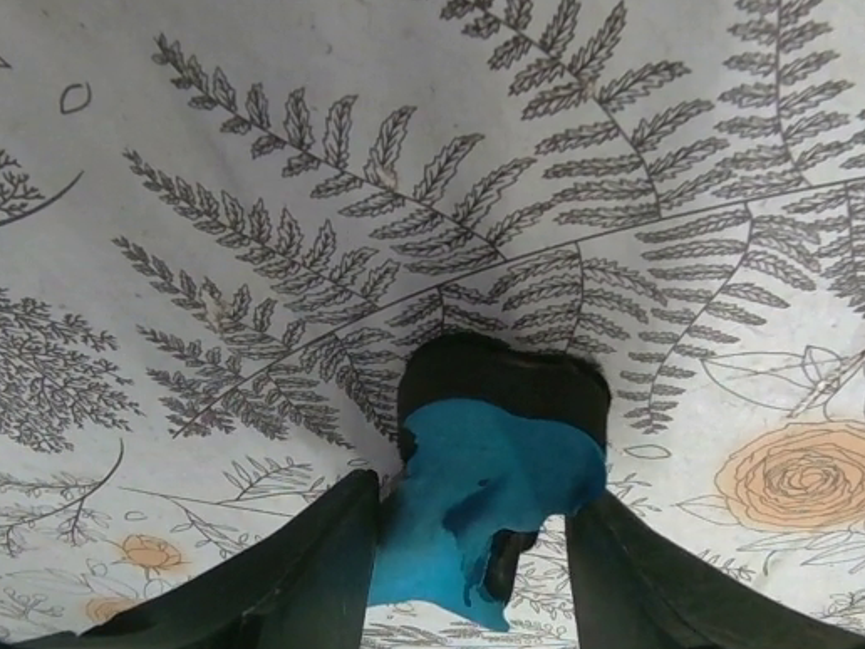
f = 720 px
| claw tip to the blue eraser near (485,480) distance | 2.3 cm. |
